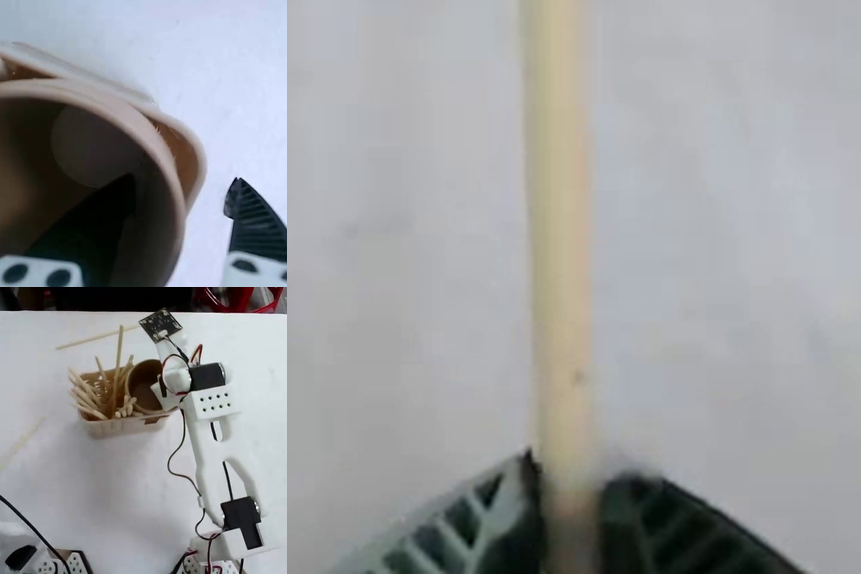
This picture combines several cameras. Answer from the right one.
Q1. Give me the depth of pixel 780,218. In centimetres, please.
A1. 16.6 centimetres

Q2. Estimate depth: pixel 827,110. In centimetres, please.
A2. 16.1 centimetres

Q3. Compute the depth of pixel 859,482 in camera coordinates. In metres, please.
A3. 0.188 metres

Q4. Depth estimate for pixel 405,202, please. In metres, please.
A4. 0.157 metres

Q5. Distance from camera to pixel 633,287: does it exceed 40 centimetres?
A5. no

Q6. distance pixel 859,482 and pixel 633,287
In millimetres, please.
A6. 51 millimetres

